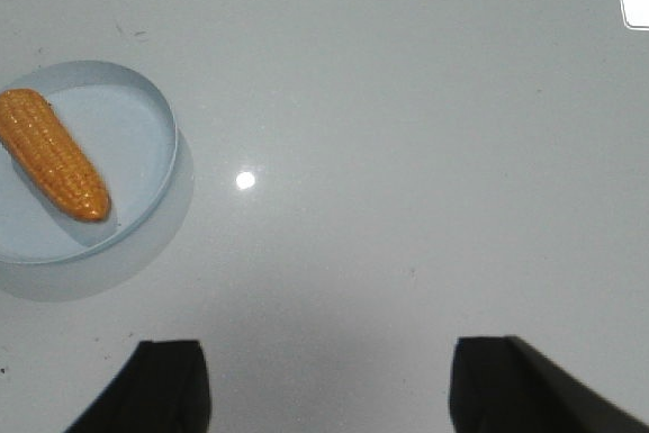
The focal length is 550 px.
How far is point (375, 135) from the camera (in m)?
0.44
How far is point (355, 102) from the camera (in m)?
0.46
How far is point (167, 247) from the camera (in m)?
0.41
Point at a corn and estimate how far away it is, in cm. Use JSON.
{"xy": [25, 125], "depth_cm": 41.6}
